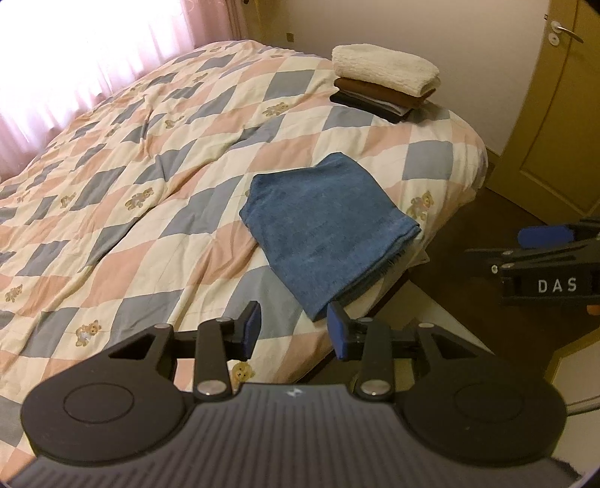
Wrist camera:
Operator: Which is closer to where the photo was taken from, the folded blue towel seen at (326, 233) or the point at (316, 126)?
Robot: the folded blue towel seen at (326, 233)
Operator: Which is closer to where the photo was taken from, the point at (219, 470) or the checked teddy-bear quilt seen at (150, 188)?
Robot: the point at (219, 470)
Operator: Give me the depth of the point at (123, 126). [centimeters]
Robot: approx. 84.5cm
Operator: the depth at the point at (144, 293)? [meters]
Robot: approx. 0.452m
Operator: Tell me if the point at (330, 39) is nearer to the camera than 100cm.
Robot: no
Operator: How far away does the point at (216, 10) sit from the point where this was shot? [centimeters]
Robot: approx. 150.4cm
